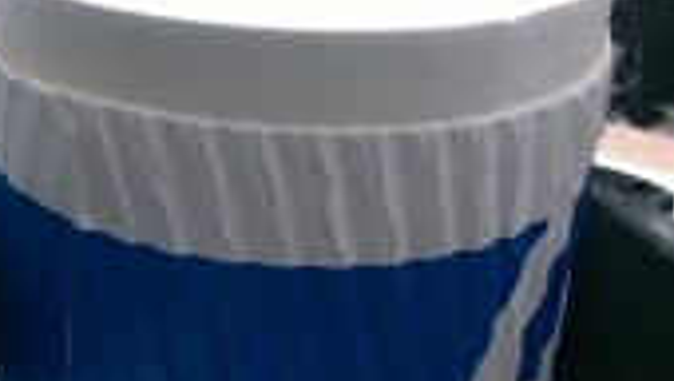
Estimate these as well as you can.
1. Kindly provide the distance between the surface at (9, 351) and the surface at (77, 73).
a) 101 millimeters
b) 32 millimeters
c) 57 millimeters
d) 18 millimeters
b)
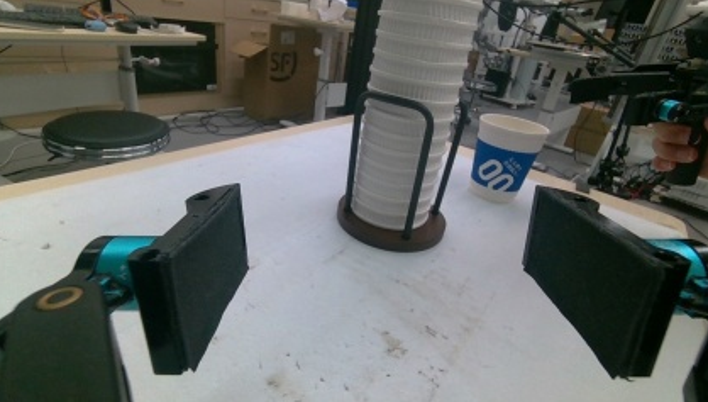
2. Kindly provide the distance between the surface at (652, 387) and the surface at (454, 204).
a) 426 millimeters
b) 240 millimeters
b)
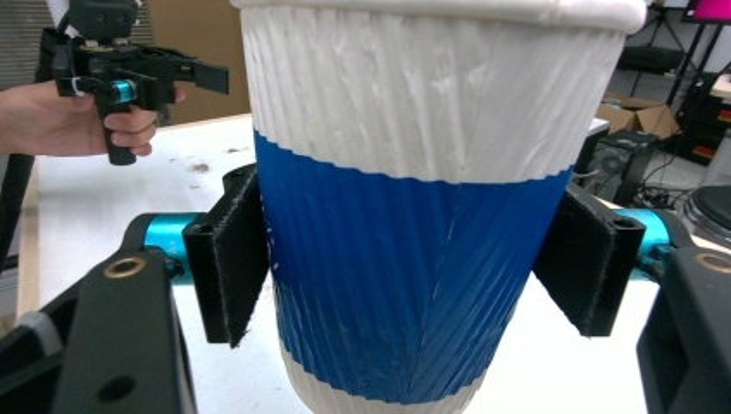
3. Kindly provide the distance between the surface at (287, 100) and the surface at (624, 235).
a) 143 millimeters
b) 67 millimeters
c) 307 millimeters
b)
